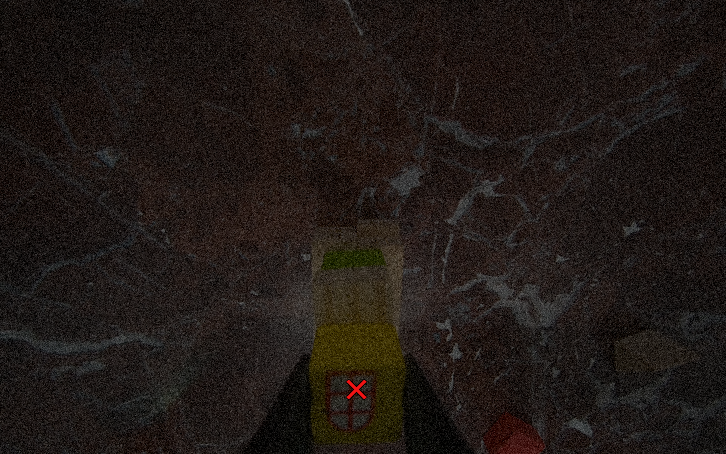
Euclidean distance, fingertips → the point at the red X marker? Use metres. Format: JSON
{"value_m": 0.018}
